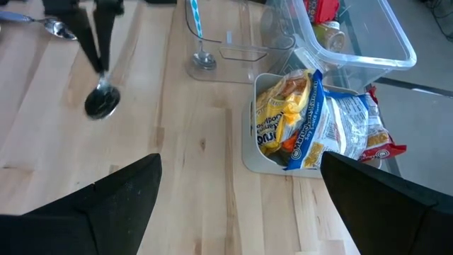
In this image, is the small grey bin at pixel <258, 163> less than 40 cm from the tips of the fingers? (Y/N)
Y
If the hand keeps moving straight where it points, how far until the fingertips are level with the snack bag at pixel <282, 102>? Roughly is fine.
0.21 m
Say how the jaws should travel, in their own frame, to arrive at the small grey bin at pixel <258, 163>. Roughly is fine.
right: 0.04 m; down: 0.11 m; forward: 0.19 m
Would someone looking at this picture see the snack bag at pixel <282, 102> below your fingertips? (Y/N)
N
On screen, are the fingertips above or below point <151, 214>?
above
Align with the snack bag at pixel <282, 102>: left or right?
right
